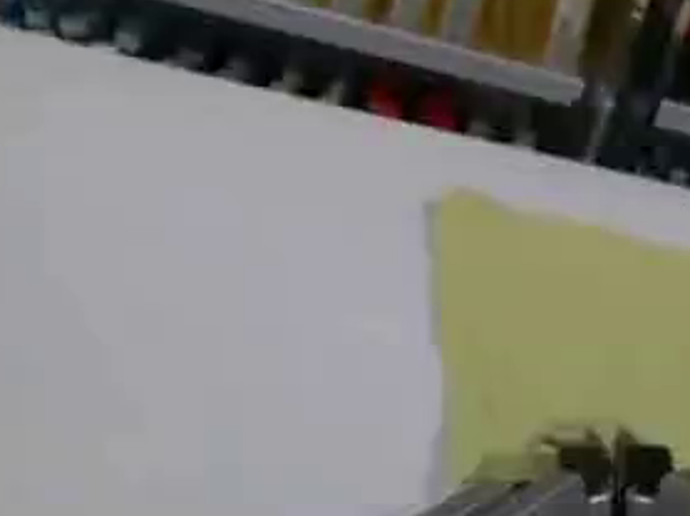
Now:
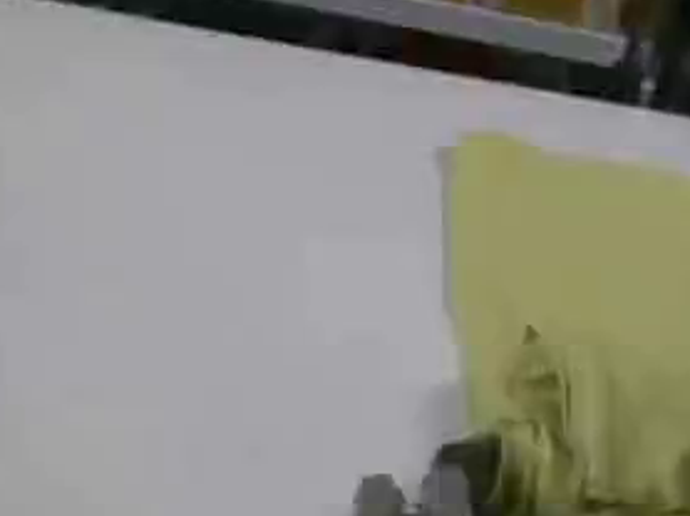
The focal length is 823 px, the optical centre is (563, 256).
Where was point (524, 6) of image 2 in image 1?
[493, 46]
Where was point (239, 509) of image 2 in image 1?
[301, 478]
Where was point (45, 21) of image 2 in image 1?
[95, 71]
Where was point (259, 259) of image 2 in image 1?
[294, 295]
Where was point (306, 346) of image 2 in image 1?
[335, 365]
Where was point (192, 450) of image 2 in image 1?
[265, 437]
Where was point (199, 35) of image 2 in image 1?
[223, 87]
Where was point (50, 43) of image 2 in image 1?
[104, 94]
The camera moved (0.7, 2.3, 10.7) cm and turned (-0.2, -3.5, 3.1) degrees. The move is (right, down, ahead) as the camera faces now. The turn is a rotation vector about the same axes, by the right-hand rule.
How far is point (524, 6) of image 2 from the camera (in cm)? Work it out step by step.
In image 1: (493, 46)
Lens distortion: small
Without the rotation = (493, 46) rotated by (0.2, 3.5, -3.1) degrees = (532, 46)
Shift in y = 46 - 6 = 40 px
Pixels from centre = 46 - 256 = -210 px
Depth = (focal length * move down - pixels from centre * move ahead) / shift = (823 * 2.3 - (-210) * 10.7) / 40 = (1892.9 - (-2247)) / 40 = 4139.9 / 40 = 103.5 cm
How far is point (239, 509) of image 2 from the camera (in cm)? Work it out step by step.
In image 1: (301, 478)
Lens distortion: small
Without the rotation = (301, 478) rotated by (0.2, 3.5, -3.1) degrees = (368, 483)
Shift in x = 368 - 239 = 129 px
Pixels from centre = 368 - 563 = -195 px
Depth = (focal length * move right - pixels from centre * move ahead) / shift = (823 * 0.7 - (-195) * 10.7) / 129 = (576.1 - (-2086.5)) / 129 = 2662.6 / 129 = 20.6 cm
